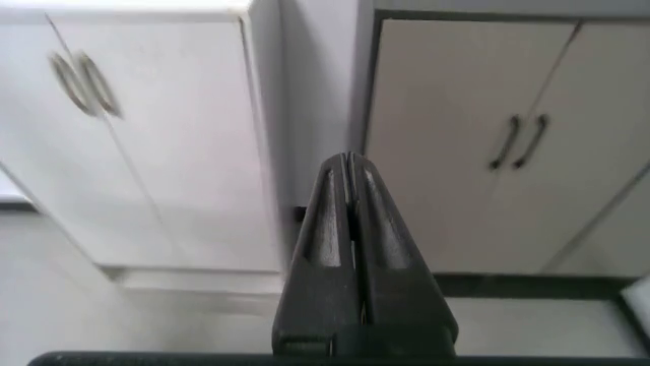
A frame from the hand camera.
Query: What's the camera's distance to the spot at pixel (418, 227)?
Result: Approximately 85.5 centimeters.
